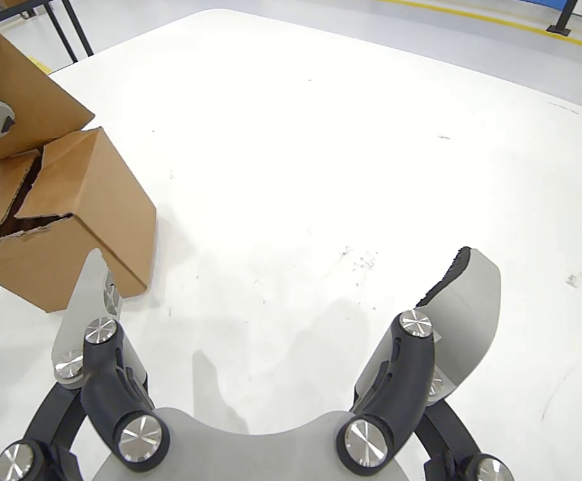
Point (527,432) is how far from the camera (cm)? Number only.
15.3
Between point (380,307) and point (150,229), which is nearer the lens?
point (380,307)
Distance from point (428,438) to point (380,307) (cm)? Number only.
11.2
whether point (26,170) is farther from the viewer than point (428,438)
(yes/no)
Yes.
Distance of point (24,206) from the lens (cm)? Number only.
14.7
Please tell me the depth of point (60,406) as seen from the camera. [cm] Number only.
7.6
